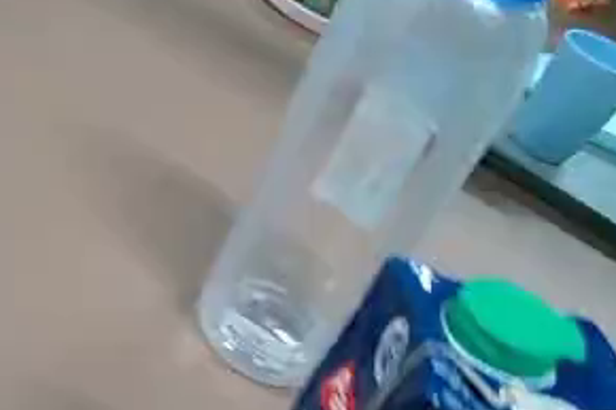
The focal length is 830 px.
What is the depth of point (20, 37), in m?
0.637
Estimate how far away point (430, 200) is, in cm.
37.2
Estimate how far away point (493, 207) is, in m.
0.687
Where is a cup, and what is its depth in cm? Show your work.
Pixel: (593, 75)
Edge pixels: (543, 160), (615, 42)
Size in pixels = √((615 - 543)² + (160 - 42)²) = 138 px
Physical size ≈ 12.0 cm
Distance = focal length × physical size / size in pixels = 830 × 12.0 / 138 = 72.2 cm
